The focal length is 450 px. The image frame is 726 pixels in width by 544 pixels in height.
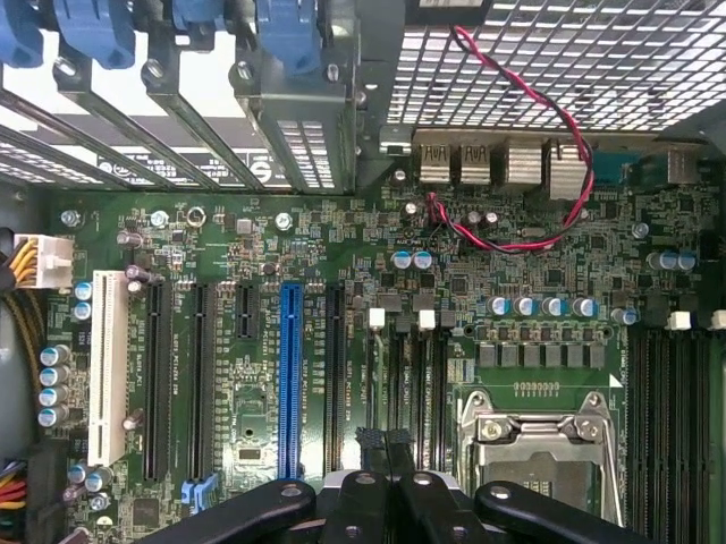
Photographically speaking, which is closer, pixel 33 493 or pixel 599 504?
pixel 33 493

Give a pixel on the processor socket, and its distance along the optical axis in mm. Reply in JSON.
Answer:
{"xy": [539, 435], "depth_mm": 206}

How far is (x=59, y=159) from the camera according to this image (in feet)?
0.534

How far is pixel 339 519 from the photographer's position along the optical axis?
0.269 feet

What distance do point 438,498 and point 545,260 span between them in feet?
0.502

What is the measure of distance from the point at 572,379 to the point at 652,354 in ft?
0.134

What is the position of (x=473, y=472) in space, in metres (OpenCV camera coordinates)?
(0.053, 0.092, 0.209)

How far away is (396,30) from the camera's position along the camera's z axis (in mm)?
108

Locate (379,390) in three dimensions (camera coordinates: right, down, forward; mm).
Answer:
(8, 53, 211)

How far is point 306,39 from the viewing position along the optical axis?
3.60 inches

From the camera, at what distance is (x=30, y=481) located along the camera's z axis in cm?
18.6

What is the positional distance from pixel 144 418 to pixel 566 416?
0.197m

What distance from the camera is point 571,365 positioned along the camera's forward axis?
0.208 metres

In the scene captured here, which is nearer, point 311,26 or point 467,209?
point 311,26

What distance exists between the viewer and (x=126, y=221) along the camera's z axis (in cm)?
21.1

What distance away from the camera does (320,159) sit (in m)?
0.155

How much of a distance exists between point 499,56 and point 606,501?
0.205 meters
